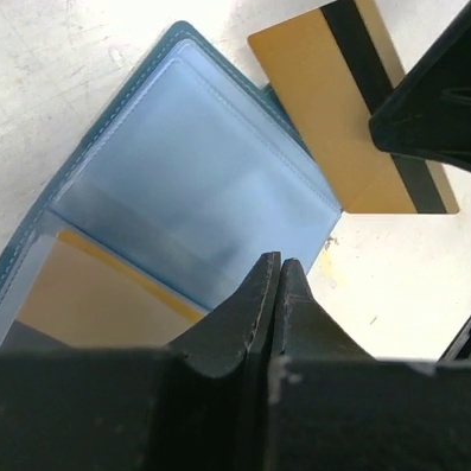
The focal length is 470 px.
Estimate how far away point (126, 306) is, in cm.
15.3
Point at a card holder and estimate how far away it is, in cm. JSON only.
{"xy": [192, 179], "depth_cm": 16.7}
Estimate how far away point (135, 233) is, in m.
0.157
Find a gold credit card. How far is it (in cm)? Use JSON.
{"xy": [329, 61], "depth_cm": 15.0}
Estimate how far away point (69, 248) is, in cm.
14.5
